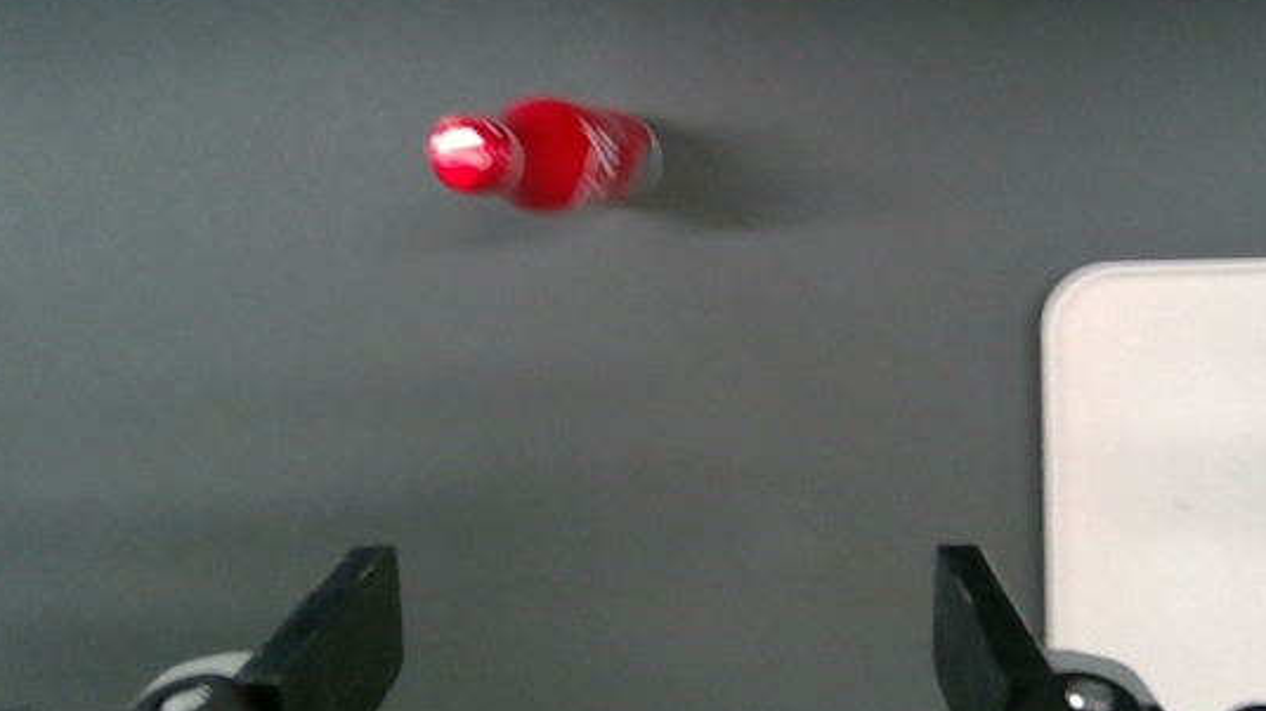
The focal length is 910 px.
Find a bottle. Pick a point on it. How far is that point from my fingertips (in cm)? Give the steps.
Where the fingertips would meet: at (657, 562), depth ≈ 15.5 cm
Bottle: at (553, 154), depth ≈ 37.2 cm
Forward = object depth − fingertip depth = 37.2 − 15.5 = 21.7 cm
Right of the fingertips ≈ -5.6 cm
Down from the fingertips ≈ -9.2 cm
Straight-line distance = √(forward² + right² + down²) = √(21.7² + (-5.6)² + (-9.2)²) = 24.2 cm
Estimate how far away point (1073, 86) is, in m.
0.464
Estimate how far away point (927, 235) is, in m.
0.483
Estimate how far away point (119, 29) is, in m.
0.559
